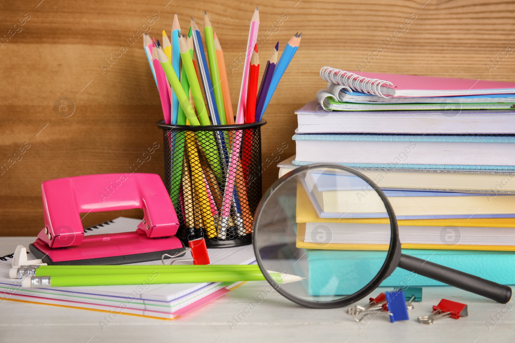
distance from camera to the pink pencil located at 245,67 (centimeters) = 52.4
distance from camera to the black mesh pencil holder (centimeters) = 52.5
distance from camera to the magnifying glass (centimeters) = 44.7
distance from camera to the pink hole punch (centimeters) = 49.7
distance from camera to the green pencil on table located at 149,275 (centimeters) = 43.0
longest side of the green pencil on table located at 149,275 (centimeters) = 18.6
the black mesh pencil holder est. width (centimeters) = 7.8
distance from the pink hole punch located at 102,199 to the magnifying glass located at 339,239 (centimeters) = 18.7
